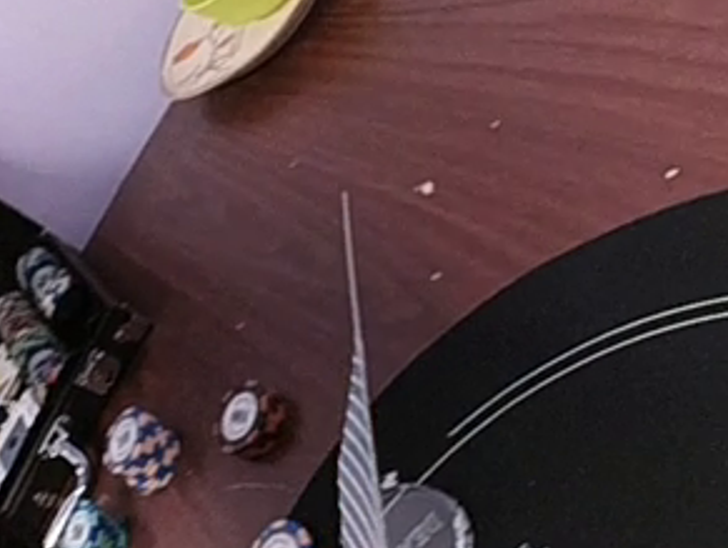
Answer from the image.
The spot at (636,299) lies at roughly 0.317m from the camera.
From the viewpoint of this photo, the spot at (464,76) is 0.454m away.
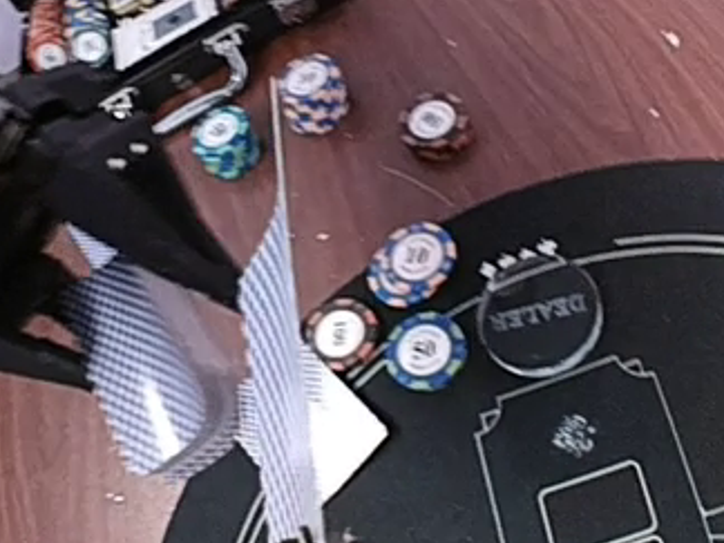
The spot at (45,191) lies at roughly 0.211m from the camera.
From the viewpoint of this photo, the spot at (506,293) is 0.375m away.
